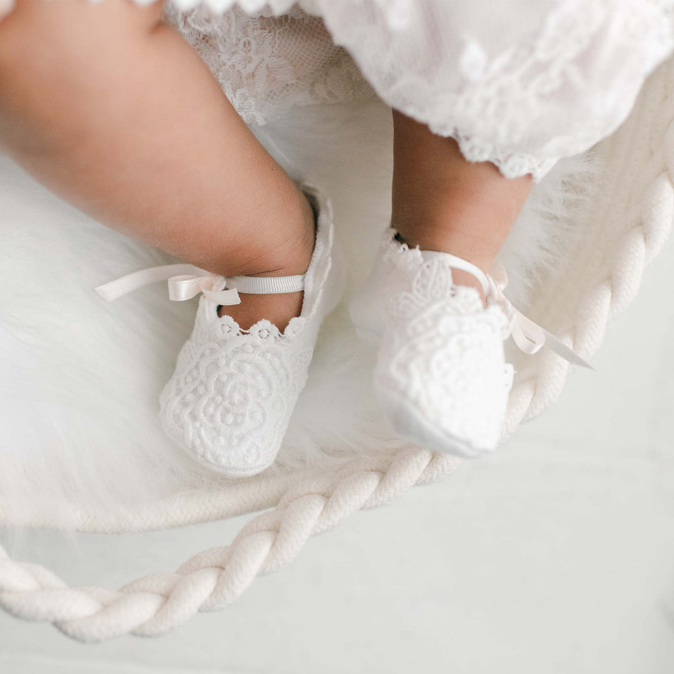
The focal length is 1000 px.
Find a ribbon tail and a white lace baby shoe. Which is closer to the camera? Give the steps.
Ribbon tail: at (143, 279), depth ≈ 34.1 cm
White lace baby shoe: at (243, 363), depth ≈ 30.9 cm
Comparison: 30.9 < 34.1
Answer: white lace baby shoe
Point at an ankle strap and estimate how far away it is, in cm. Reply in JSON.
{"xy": [201, 282], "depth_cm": 32.2}
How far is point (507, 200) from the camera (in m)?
0.284
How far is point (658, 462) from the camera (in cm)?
40.7
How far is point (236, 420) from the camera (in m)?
0.308
